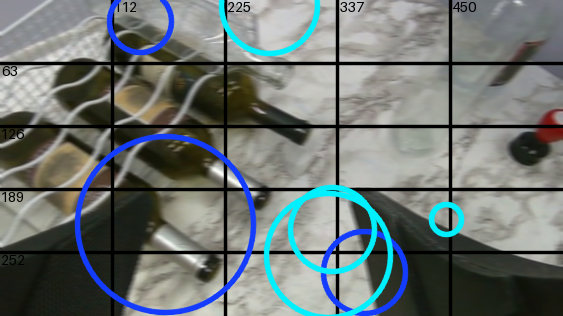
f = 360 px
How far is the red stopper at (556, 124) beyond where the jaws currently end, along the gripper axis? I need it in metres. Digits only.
0.198
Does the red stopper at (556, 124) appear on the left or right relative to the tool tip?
right
